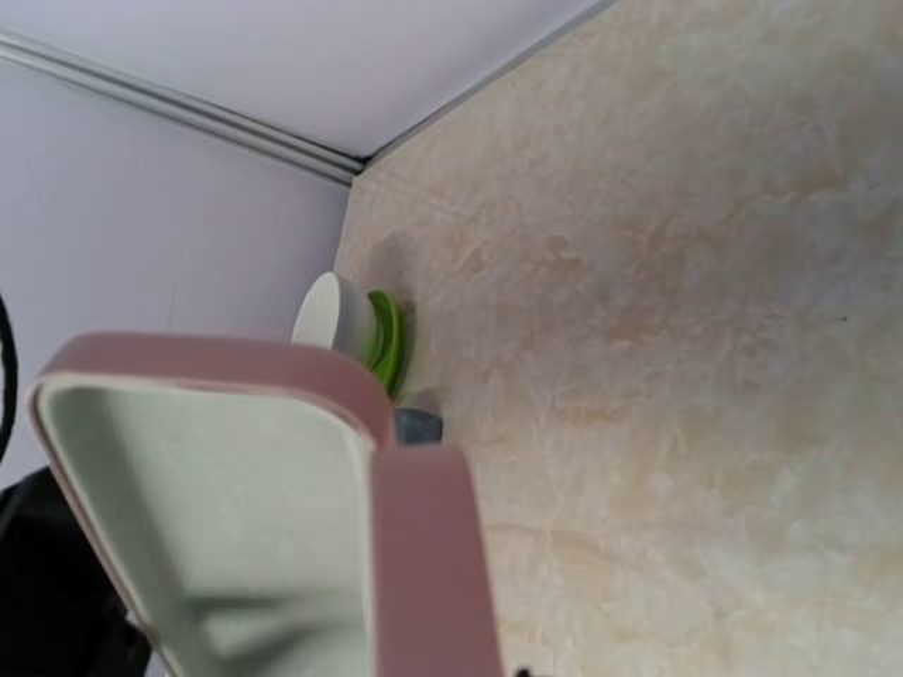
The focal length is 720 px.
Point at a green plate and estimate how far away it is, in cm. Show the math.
Location: (387, 363)
Edges: (385, 292), (388, 392)
Size in the image = sqrt((388 - 385)^2 + (392 - 292)^2) = 100 px
Real size: about 9.9 cm
Depth = focal length * real size / size in the image = 720 * 9.9 / 100 = 71.3 cm
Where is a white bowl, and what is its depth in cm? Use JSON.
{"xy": [346, 330], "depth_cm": 65.8}
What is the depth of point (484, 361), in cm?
55.5
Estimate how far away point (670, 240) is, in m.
0.418
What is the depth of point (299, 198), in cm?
94.6
